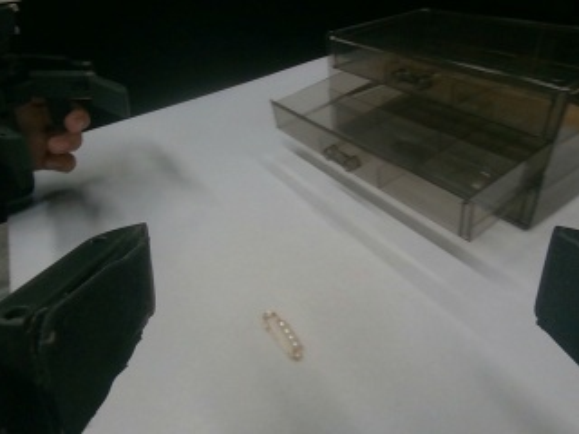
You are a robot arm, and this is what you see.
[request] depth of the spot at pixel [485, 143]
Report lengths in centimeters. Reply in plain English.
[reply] The spot at pixel [485, 143] sits 27.9 cm from the camera.
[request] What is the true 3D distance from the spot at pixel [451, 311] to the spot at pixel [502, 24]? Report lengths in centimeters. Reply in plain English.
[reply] distance from the spot at pixel [451, 311] to the spot at pixel [502, 24] is roughly 28.5 cm
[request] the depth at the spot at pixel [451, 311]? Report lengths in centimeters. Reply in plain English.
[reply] The distance from the camera to the spot at pixel [451, 311] is 23.5 cm.
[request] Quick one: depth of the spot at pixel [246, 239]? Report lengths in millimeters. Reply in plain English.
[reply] Along the camera's viewing axis, the spot at pixel [246, 239] is 314 mm out.
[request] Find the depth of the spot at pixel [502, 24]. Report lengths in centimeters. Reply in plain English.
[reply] The range from the camera to the spot at pixel [502, 24] is 35.6 cm.
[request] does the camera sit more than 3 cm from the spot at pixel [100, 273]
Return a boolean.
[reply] True
